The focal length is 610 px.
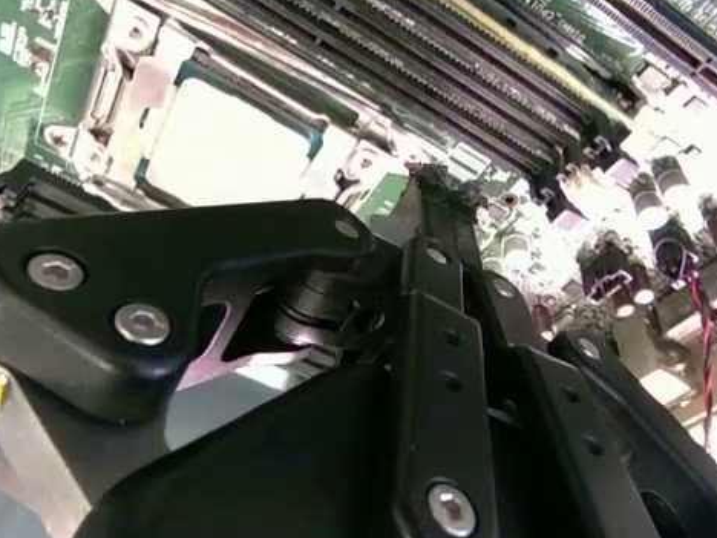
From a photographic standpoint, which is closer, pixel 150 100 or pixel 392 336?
pixel 392 336

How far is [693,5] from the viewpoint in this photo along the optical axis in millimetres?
137

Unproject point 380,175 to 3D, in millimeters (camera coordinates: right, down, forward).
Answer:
(7, -27, 178)

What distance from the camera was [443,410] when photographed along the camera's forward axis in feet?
0.249

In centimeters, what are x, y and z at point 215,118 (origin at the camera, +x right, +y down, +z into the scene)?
(-3.9, -4.1, 16.8)

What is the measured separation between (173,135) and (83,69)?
31 mm

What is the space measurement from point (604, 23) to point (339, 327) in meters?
0.098

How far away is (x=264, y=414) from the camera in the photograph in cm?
7.4

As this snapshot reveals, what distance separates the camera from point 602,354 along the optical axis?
4.62 inches

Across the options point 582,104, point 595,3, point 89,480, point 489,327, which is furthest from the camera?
point 582,104

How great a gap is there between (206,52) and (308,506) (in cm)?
12.9

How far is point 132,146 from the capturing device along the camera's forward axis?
180mm

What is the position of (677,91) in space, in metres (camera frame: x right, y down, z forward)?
(0.081, -0.045, 0.150)

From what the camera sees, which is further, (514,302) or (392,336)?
(514,302)

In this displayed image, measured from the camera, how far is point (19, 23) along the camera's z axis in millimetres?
165

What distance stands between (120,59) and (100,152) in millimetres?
32

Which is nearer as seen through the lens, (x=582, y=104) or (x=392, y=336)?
(x=392, y=336)

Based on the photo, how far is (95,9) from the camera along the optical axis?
159mm

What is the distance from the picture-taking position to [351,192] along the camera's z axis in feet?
0.603

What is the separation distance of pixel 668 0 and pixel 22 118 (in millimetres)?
183

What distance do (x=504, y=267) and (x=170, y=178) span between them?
108 mm

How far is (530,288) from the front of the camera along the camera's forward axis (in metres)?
0.207

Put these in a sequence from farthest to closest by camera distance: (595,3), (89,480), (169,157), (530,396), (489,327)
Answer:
(169,157), (595,3), (489,327), (530,396), (89,480)
